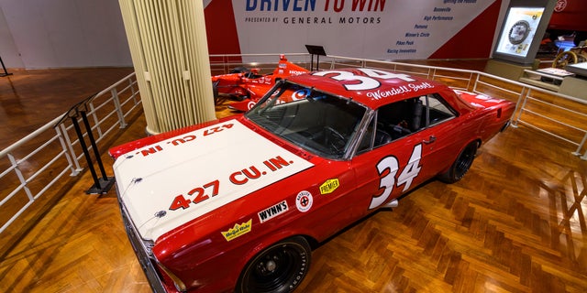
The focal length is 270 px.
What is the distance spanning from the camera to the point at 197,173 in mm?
1942

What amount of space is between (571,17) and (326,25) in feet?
43.5

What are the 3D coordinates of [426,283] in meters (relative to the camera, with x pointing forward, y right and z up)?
(2.27, 1.11, -1.15)

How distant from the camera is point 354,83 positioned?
2617 millimetres

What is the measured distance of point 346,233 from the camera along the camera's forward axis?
2756 millimetres

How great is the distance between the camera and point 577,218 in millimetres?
3092

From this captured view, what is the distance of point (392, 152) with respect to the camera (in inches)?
92.5

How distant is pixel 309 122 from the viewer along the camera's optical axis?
2.57m

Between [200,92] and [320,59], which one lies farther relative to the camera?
[320,59]

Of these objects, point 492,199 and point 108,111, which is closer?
point 492,199

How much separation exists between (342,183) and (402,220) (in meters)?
1.34

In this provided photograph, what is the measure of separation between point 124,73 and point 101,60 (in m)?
1.63

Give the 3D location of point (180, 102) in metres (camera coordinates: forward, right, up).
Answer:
(3.76, -1.57, 0.62)

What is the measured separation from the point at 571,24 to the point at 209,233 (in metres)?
20.1

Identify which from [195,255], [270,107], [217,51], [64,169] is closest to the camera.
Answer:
[195,255]

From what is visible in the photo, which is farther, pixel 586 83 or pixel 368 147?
pixel 586 83

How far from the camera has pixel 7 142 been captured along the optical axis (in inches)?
178

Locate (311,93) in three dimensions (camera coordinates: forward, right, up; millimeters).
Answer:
(2666, 176, 518)

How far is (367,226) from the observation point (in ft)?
9.35

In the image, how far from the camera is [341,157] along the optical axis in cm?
213

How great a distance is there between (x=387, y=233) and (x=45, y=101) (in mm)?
8013

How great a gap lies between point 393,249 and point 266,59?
31.3 ft

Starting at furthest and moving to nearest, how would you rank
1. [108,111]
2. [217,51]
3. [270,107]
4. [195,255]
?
1. [217,51]
2. [108,111]
3. [270,107]
4. [195,255]
